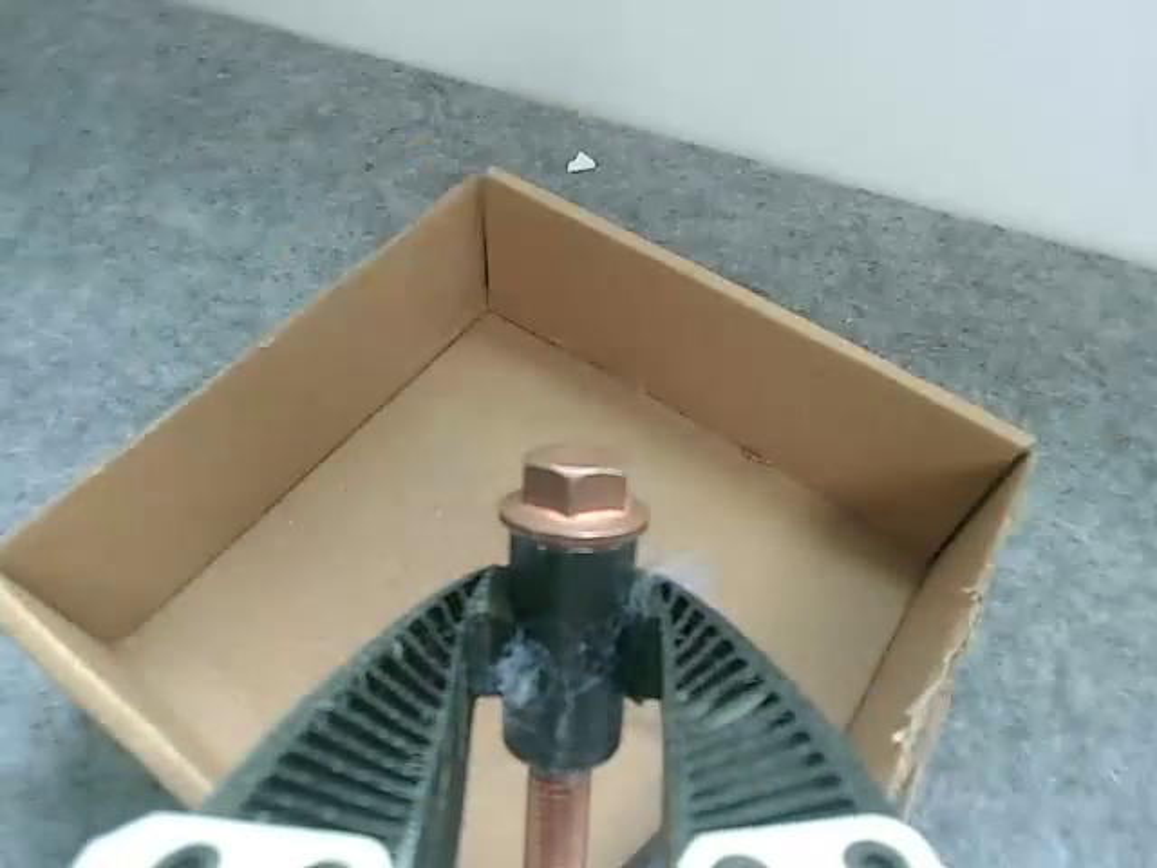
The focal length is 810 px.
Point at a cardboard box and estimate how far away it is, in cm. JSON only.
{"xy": [194, 586], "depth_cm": 20.3}
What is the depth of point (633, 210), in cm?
29.7
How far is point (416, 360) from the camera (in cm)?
23.9
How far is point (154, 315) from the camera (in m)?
0.260
